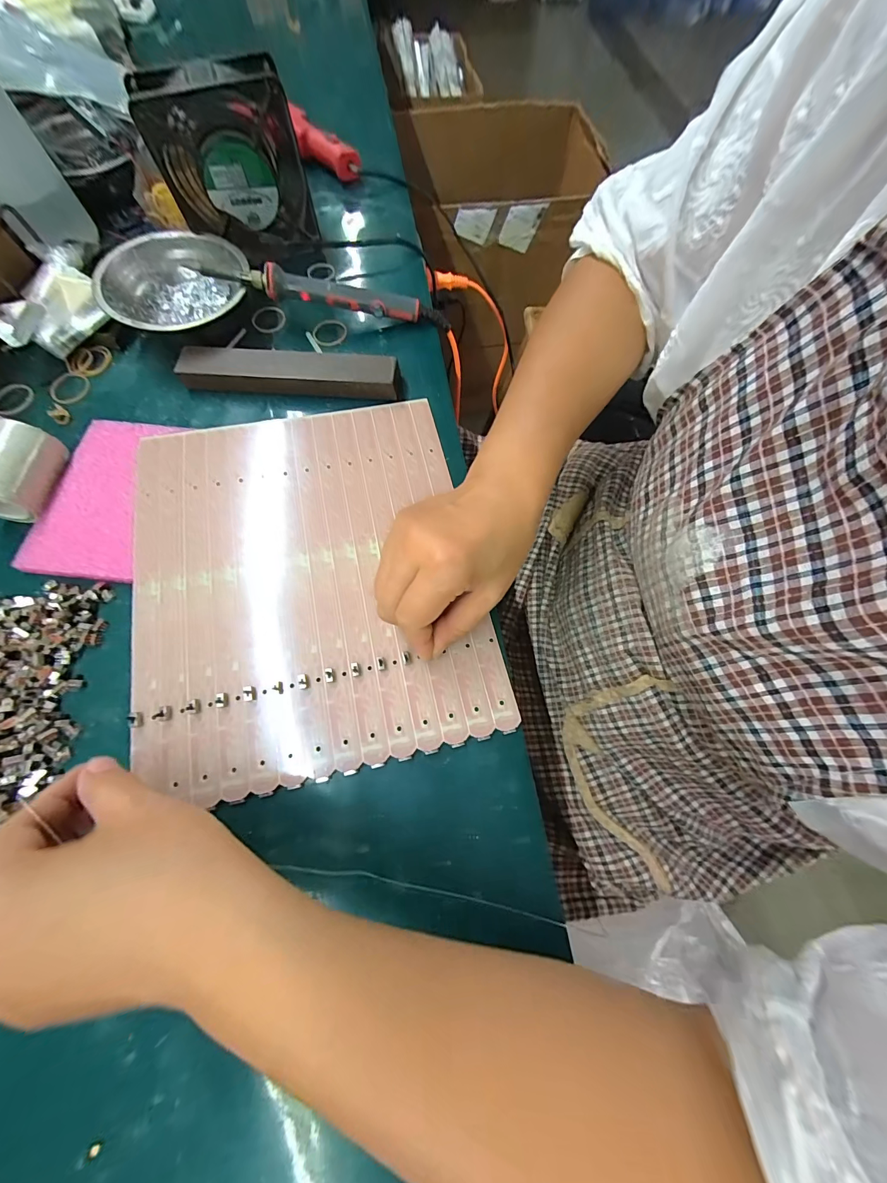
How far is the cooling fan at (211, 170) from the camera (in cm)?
34.4
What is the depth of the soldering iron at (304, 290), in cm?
34.9
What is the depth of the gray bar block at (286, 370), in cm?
33.6
